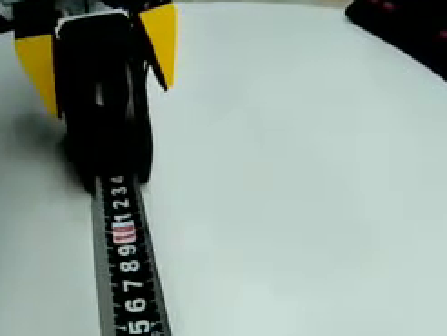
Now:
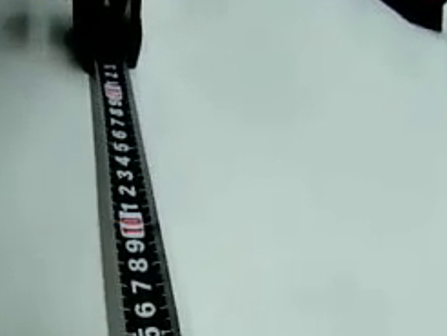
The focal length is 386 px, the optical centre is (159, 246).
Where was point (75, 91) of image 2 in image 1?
[71, 220]
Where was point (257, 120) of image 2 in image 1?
[298, 256]
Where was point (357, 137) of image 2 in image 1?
[418, 262]
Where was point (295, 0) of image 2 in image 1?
[327, 73]
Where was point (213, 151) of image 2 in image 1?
[243, 310]
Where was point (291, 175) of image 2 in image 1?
out of view
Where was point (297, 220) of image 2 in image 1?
out of view
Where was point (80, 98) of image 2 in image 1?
[77, 231]
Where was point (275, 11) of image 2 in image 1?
[307, 90]
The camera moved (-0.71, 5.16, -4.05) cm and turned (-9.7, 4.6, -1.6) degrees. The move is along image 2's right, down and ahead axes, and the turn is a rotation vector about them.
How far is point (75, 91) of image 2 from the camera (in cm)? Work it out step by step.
Same point in image 1: (71, 220)
Lens distortion: too large to triangulate
Estimated depth ≈ 23.2 cm
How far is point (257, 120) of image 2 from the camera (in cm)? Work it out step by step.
Same point in image 1: (298, 256)
Lens distortion: too large to triangulate
Estimated depth ≈ 21.6 cm
